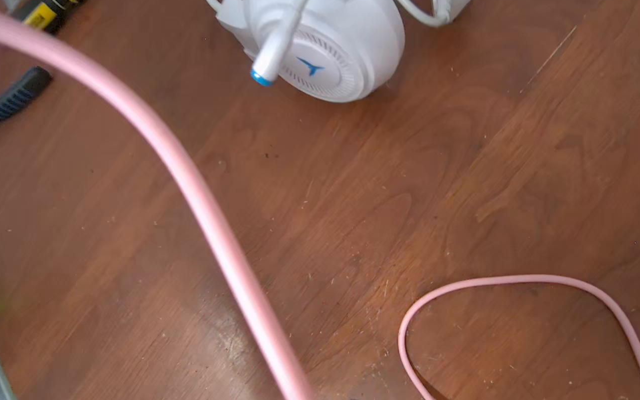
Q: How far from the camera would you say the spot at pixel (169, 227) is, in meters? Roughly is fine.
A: Looks like 0.29 m.
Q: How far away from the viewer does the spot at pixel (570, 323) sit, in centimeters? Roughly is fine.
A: Roughly 18 cm.
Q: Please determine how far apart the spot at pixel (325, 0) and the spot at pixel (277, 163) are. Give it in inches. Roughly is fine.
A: I get 5 in.
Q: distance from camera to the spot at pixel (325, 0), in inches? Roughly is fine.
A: 7 in or so.
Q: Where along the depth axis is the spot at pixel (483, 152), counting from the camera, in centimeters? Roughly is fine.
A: 22 cm.
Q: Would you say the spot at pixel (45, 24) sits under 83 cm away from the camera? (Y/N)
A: Y.
